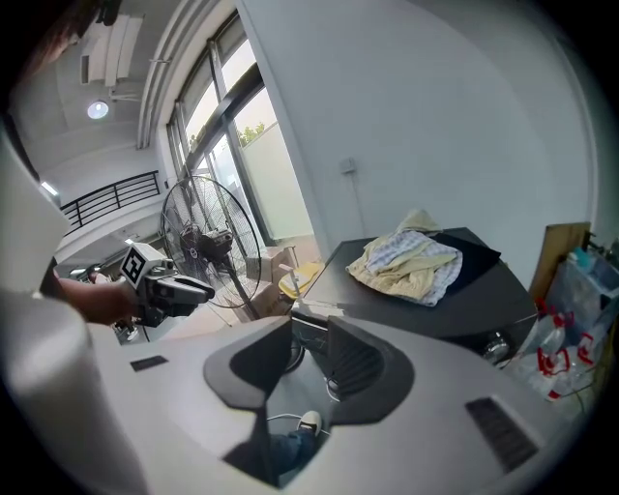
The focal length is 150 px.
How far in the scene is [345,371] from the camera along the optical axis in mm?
80

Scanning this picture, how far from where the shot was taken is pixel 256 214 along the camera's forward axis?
1.83 m

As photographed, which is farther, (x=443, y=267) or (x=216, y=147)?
(x=216, y=147)

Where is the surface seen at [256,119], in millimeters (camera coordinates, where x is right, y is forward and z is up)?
(-595, 1288, 1427)

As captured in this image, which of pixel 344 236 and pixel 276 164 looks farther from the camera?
pixel 276 164

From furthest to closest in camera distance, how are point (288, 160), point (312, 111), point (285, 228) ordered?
point (285, 228), point (288, 160), point (312, 111)

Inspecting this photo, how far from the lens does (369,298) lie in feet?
1.10

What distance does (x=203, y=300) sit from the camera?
0.760 ft

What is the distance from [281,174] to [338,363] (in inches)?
63.35

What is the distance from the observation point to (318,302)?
15.26 inches

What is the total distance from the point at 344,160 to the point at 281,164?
823mm

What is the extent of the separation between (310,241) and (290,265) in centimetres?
35.1

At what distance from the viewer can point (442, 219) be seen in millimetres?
646

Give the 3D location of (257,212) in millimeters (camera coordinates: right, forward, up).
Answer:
(-676, 1821, 435)

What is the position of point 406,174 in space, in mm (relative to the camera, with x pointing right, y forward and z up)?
(530, 663, 388)

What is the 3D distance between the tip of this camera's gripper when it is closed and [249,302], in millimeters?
973

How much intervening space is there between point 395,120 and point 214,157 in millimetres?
2493

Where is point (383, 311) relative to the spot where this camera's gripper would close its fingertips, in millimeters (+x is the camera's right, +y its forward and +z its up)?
(169, 176, -93)

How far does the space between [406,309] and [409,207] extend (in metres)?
0.69

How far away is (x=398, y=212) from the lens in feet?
2.52

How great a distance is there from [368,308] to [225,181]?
2431 mm

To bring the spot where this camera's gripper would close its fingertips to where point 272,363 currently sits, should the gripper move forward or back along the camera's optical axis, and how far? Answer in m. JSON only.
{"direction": "back", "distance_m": 0.032}

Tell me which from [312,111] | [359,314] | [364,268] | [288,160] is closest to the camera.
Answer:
[359,314]

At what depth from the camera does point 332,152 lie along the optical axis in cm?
81.8

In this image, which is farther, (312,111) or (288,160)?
(288,160)

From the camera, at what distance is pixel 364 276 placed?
0.38 meters

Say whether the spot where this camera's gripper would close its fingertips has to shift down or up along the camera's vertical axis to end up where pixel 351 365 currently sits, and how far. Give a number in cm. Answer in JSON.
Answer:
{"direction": "down", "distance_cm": 2.5}
